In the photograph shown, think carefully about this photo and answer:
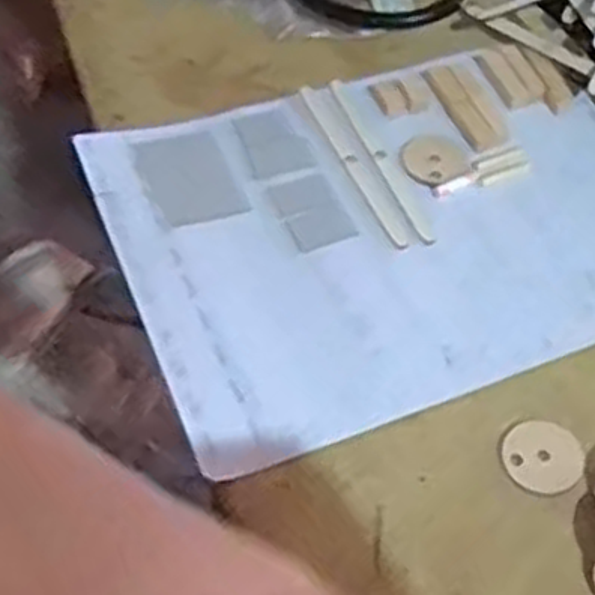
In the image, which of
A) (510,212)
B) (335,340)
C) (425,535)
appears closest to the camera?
(425,535)

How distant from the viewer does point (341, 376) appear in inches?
17.40

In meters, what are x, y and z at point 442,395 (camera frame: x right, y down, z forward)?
(0.063, 0.042, 0.438)

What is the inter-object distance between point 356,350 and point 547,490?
10.2 cm

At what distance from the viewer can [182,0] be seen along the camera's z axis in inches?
23.79

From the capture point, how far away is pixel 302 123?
0.541 m

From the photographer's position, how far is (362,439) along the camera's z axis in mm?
425

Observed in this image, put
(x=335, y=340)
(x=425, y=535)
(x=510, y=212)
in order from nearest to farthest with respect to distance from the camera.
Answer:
(x=425, y=535) → (x=335, y=340) → (x=510, y=212)

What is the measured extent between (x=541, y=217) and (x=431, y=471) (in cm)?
15.3

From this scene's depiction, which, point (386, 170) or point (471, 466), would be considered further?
point (386, 170)

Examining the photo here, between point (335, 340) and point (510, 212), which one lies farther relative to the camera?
point (510, 212)

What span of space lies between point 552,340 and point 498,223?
7.2 centimetres

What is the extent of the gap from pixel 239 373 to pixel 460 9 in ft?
0.915

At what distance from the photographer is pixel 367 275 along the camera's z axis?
0.479 meters

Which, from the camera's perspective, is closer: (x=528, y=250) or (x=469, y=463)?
(x=469, y=463)

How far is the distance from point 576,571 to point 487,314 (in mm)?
124

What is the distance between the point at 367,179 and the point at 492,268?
0.082 meters

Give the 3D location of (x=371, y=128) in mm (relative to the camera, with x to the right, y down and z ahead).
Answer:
(40, -89, 538)

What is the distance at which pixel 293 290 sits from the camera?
18.52 inches

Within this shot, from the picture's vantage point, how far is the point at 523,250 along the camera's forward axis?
48.7cm

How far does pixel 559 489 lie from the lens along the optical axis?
410 millimetres

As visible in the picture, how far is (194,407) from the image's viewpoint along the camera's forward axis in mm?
432

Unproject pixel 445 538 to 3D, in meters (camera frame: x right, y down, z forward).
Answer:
(0.059, 0.095, 0.401)
